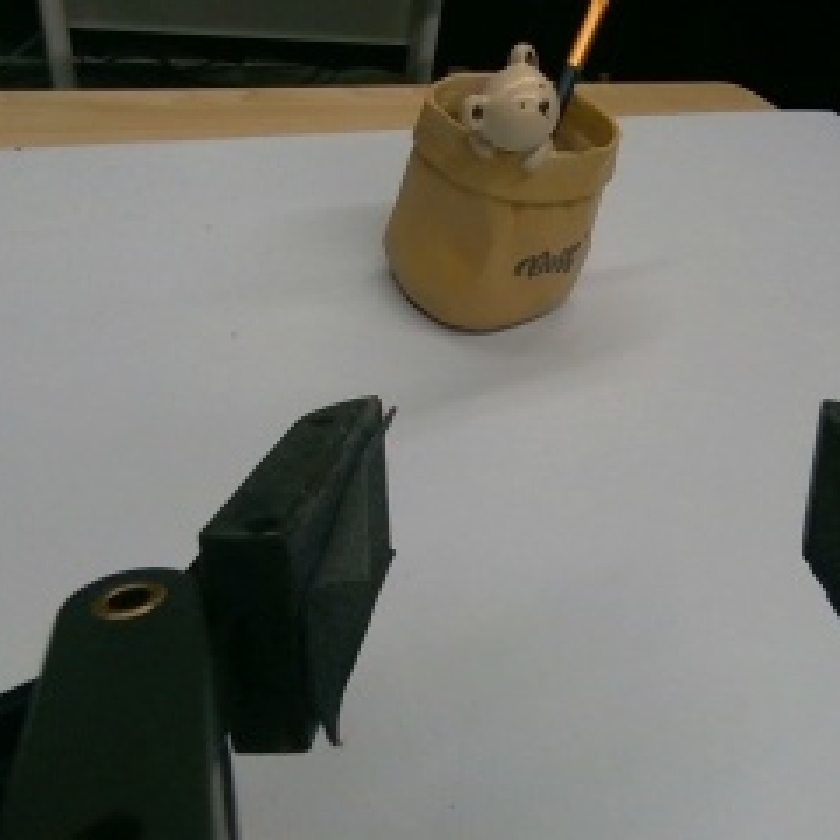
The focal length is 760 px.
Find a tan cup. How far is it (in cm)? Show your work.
Pixel: (491, 218)
Endpoints: (404, 179), (589, 231)
Size in pixels = √((589 - 404)² + (231 - 179)²) = 192 px
True size ≈ 7.4 cm
Distance from the camera = focal length · true size / size in pixels = 760 · 7.4 / 192 = 29.3 cm
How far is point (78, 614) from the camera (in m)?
0.065
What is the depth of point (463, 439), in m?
0.266
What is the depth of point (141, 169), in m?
0.338
